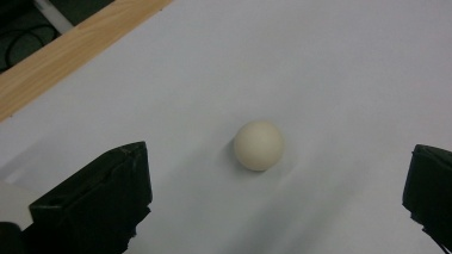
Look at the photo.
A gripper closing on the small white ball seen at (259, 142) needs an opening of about 3.8 cm.
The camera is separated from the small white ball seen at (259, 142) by 19.3 cm.
